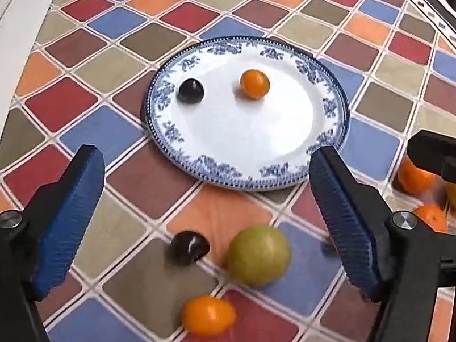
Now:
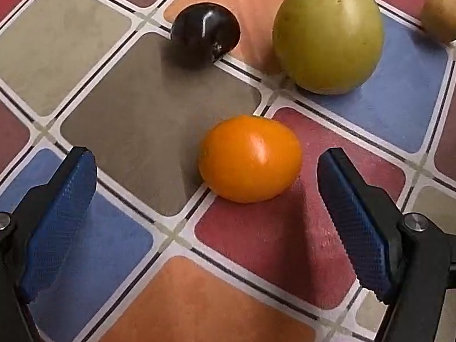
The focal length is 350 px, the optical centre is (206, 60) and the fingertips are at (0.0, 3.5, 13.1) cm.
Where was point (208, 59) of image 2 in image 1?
[191, 261]
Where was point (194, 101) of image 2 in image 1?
[181, 282]
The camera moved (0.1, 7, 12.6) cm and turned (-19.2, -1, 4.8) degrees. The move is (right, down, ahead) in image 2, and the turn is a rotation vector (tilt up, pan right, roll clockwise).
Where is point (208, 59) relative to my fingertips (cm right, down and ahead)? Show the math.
In image 1: (191, 261)
Lens distortion: too large to triangulate
Depth ≈ 15.1 cm
Right of the camera = (x − centre x) × depth ÷ focal length = (208 − 206) × 15.1 ÷ 350 = 0.1 cm
Down from the camera = (y − centre y) × depth ÷ focal length = (59 − 60) × 15.1 ÷ 350 = 0.0 cm
From the fingertips = (right, down, depth) − fingertips = (0.1, 0.0, 15.1) − (0.0, 3.5, 13.1) = (0.1, -3.5, 2.0) cm
If I closed now, would that point be between the fingertips? no
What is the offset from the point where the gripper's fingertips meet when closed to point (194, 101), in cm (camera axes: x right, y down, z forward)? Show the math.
In image 1: (181, 282)
Lens distortion: too large to triangulate
Depth ≈ 15.4 cm
Right of the camera = (x − centre x) × depth ÷ focal length = (194 − 206) × 15.4 ÷ 350 = -0.5 cm
Down from the camera = (y − centre y) × depth ÷ focal length = (101 − 60) × 15.4 ÷ 350 = 1.8 cm
From the fingertips = (right, down, depth) − fingertips = (-0.5, 1.8, 15.4) − (0.0, 3.5, 13.1) = (-0.5, -1.7, 2.3) cm
If I closed now, would that point be between the fingertips? no
